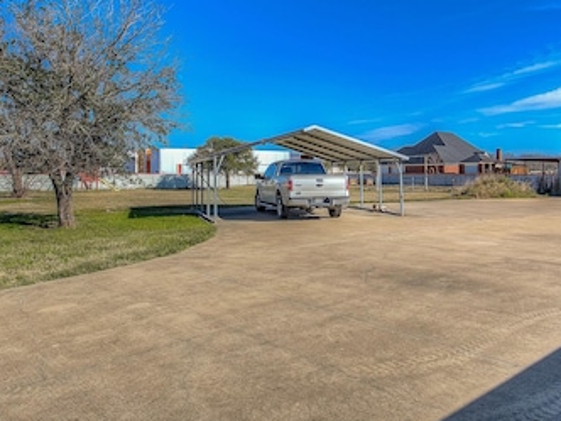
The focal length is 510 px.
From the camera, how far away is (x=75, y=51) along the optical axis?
12.7m

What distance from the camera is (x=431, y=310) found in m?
5.48

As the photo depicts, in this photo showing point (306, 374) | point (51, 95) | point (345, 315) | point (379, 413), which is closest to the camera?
point (379, 413)

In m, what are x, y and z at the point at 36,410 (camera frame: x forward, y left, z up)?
(3.52, 1.56, -1.27)

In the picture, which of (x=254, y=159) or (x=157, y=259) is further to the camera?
(x=254, y=159)

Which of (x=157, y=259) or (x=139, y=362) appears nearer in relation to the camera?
(x=139, y=362)

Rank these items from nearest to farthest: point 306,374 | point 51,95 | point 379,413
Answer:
point 379,413 < point 306,374 < point 51,95

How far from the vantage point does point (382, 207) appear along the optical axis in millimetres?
19885

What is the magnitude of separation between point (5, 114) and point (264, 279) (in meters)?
8.68

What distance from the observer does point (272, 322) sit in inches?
207

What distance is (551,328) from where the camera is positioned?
478 centimetres

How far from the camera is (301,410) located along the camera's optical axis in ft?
11.0

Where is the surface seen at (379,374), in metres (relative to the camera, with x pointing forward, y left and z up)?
(3.86, -0.73, -1.18)

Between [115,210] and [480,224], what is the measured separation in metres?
14.7

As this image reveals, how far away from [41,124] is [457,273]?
32.9ft

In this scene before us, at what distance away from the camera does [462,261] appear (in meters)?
8.29

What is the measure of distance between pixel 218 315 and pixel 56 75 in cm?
973

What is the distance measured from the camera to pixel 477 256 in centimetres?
874

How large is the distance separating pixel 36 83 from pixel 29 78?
189mm

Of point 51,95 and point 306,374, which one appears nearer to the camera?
point 306,374

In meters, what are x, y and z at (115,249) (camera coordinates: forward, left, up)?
(10.45, 3.25, -0.73)

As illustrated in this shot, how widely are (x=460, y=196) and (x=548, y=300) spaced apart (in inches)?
932

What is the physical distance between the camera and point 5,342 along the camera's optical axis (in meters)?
4.96
